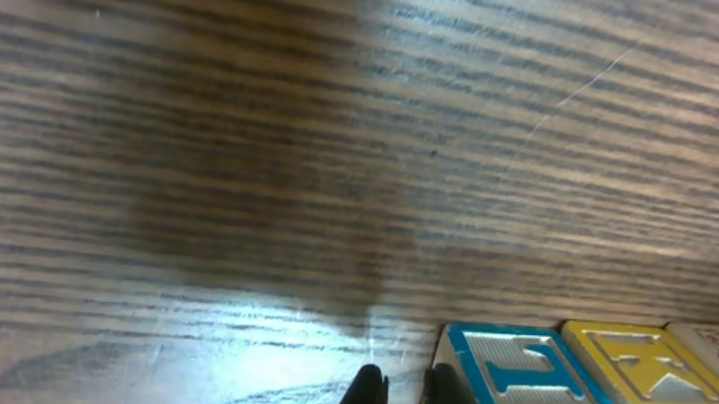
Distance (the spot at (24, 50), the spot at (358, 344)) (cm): 8.1
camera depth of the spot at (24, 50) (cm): 7.9
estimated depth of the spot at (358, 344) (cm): 10.7
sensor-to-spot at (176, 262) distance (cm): 9.5
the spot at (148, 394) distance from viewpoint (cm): 10.6
